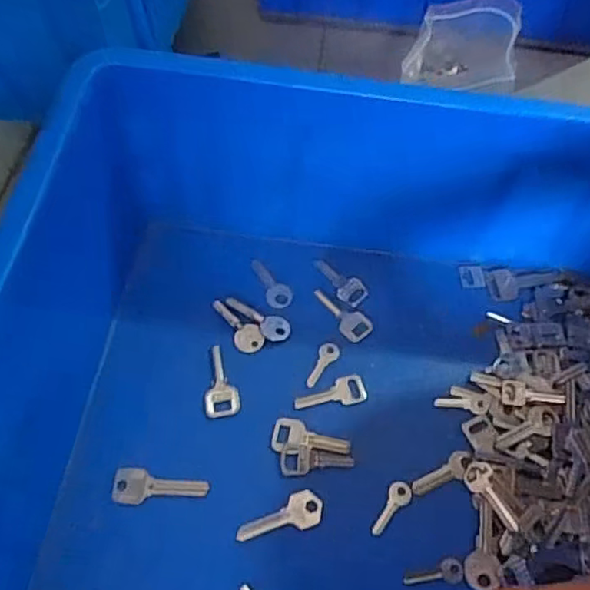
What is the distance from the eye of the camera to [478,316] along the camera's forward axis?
45.4cm

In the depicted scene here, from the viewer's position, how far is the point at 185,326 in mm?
432

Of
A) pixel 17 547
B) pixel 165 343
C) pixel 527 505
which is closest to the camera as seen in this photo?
pixel 17 547

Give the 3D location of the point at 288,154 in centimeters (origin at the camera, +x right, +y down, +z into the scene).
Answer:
(-0.5, -9.8, 40.4)

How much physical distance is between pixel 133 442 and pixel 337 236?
0.722 feet

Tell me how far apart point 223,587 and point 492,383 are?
0.754 feet

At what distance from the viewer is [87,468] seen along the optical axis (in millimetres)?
377

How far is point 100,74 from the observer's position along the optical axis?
1.152 ft

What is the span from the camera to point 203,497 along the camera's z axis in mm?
375

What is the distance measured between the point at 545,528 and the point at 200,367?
0.252 meters

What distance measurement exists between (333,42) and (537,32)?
0.727 feet

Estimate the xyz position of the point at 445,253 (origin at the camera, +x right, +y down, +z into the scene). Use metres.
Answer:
(0.122, -0.034, 0.469)

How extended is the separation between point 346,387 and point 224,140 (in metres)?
0.193

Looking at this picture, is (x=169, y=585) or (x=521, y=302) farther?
(x=521, y=302)

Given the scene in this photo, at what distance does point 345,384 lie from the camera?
1.371 ft

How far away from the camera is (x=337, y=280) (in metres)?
0.462

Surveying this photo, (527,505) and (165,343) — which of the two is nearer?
(527,505)

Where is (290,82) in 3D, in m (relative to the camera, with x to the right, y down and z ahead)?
(-0.003, -0.128, 0.348)

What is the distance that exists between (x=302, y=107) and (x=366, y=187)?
85mm

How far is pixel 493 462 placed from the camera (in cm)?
39.2

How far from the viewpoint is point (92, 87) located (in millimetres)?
358

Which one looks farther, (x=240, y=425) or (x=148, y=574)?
(x=240, y=425)

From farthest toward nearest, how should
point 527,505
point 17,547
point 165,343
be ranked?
point 165,343, point 527,505, point 17,547
